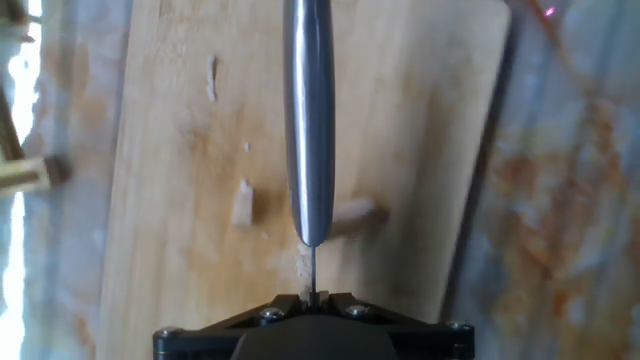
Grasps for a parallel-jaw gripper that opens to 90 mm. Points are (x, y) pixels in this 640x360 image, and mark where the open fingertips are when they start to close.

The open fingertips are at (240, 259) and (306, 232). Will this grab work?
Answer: No

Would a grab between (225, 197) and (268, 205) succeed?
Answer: Yes

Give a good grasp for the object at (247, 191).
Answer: [[219, 202], [270, 205]]

